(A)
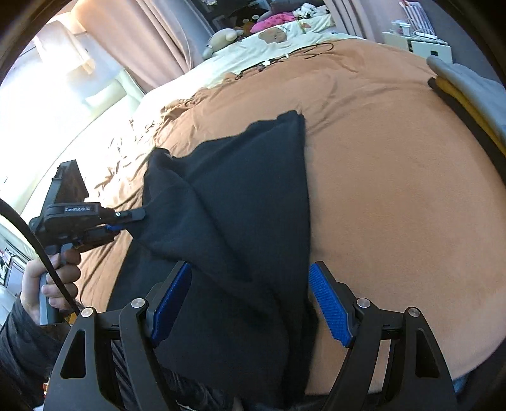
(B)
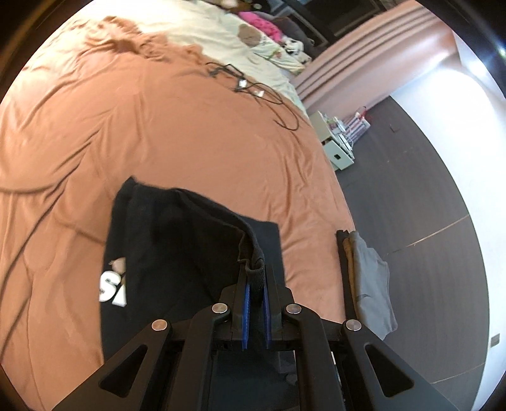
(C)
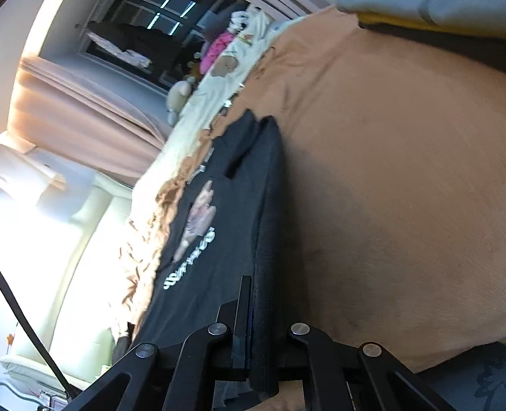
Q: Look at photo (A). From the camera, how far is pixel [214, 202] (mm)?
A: 239 mm
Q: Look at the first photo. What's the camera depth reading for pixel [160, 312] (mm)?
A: 65 mm
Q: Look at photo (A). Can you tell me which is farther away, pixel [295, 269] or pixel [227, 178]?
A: pixel [227, 178]
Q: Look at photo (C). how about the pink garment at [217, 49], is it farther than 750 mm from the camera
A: yes
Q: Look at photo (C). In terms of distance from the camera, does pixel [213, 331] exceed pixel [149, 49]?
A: no
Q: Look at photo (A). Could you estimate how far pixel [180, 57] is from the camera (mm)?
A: 1152 mm
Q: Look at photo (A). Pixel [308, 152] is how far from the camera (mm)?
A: 254 mm
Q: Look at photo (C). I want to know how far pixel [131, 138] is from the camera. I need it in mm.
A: 1701 mm
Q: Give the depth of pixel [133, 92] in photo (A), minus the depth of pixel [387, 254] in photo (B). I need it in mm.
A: 212 mm
